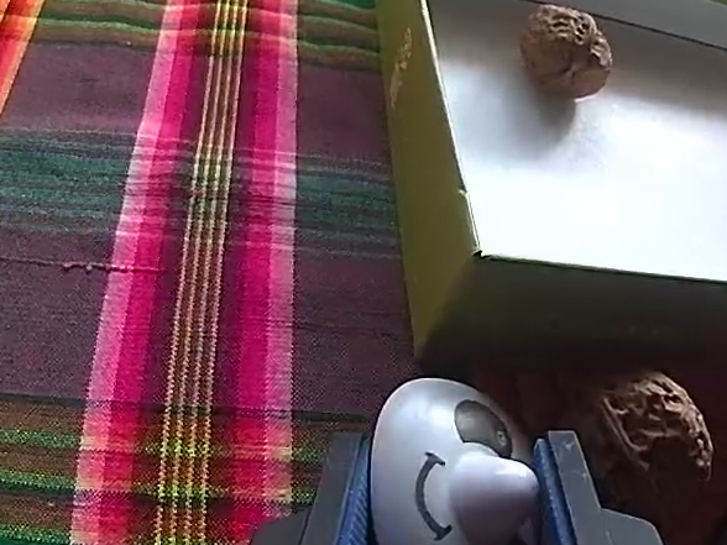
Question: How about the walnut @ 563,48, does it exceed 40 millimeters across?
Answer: no

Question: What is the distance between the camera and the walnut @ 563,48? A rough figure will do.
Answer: 206 millimeters

